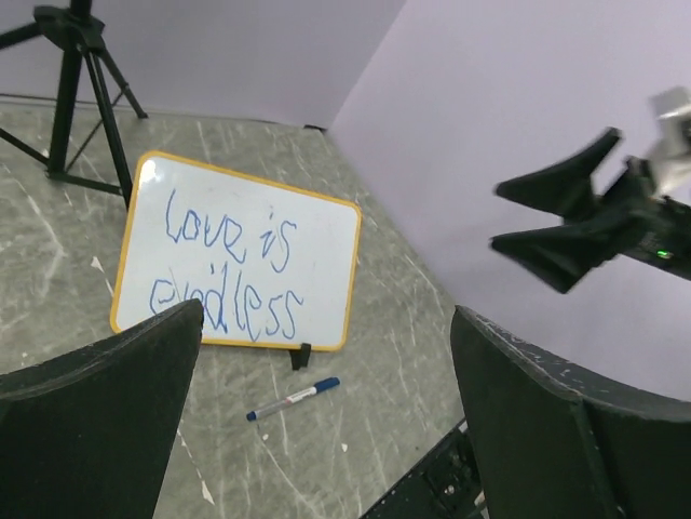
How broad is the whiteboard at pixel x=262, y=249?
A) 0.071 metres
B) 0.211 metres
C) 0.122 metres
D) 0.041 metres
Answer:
B)
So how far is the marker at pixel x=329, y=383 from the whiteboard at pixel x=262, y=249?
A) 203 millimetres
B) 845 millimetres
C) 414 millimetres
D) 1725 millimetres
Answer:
A)
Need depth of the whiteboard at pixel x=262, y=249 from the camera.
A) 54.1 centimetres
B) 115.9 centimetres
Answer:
A)
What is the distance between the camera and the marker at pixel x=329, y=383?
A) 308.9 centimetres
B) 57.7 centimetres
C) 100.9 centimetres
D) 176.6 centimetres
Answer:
B)
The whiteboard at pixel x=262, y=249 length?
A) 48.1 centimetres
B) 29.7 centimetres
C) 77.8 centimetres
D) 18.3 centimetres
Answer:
B)
